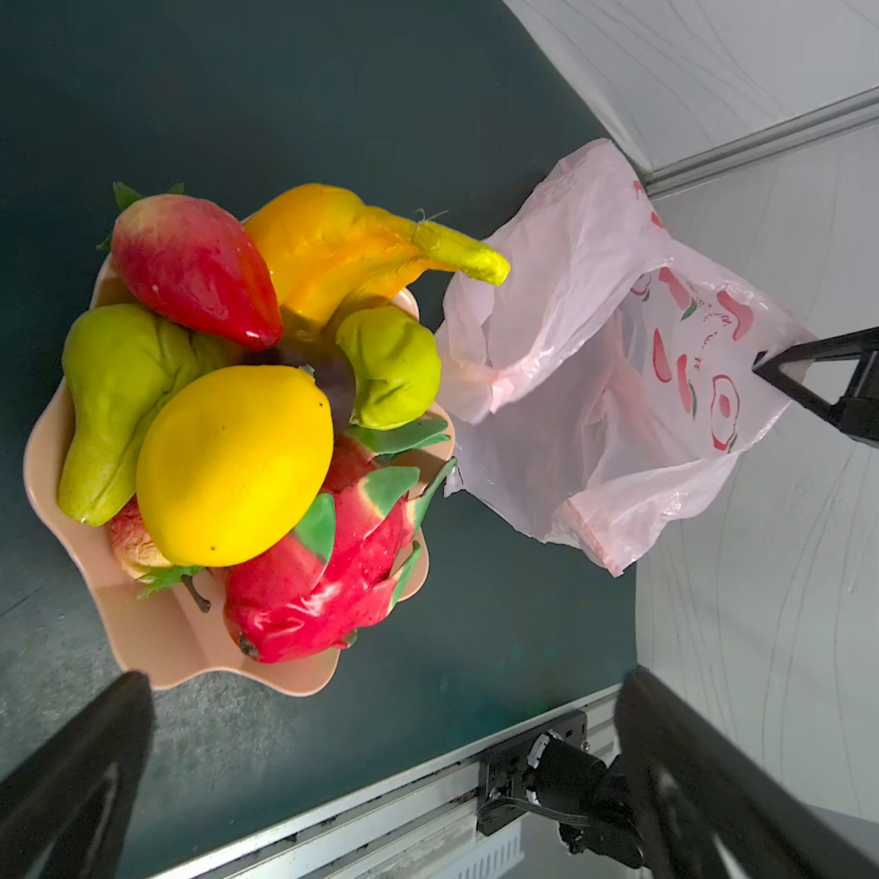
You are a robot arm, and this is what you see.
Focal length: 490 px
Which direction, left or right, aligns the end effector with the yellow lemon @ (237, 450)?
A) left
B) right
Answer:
A) left
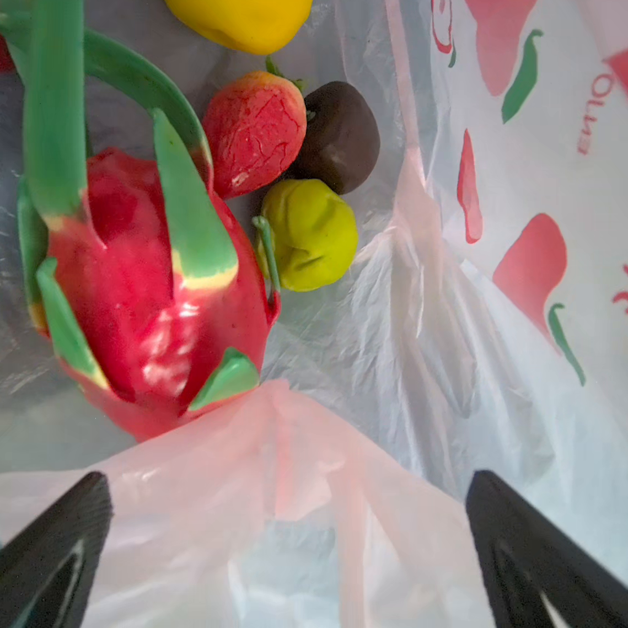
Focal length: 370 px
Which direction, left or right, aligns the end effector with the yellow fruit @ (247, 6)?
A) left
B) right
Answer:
A) left
